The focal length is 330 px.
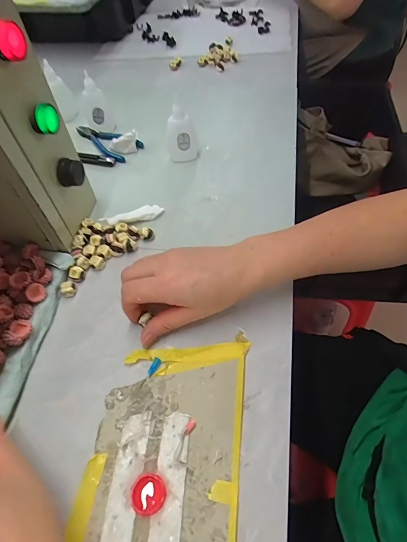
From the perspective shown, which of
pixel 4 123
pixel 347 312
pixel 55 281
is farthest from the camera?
pixel 347 312

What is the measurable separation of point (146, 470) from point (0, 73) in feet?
1.144

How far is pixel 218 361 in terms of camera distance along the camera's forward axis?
0.322m

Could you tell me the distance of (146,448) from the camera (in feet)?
0.925

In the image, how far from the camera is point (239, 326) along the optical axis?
1.132ft

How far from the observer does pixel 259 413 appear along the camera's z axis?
0.297m

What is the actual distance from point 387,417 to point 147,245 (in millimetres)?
362

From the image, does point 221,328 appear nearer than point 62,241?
Yes

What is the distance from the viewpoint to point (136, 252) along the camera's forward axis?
1.357ft

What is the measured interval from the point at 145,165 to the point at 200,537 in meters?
0.455

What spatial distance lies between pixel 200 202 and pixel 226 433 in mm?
285

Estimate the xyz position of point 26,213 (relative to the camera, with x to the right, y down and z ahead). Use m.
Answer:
(-0.186, -0.060, 0.351)

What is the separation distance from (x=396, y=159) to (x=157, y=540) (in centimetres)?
68.2

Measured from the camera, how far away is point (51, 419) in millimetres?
302

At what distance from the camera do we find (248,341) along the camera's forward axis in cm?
33.5

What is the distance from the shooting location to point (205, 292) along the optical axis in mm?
311

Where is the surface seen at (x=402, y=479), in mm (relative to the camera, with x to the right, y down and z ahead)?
(175, 184, 293)

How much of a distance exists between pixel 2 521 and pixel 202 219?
34.7 centimetres

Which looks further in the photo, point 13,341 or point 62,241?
point 62,241

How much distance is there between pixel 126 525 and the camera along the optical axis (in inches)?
10.00

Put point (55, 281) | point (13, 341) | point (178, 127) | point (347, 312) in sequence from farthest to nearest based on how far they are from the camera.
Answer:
1. point (347, 312)
2. point (178, 127)
3. point (55, 281)
4. point (13, 341)

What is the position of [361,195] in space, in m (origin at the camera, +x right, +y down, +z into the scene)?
(0.321, -0.153, 0.677)

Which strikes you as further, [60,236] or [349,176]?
[349,176]
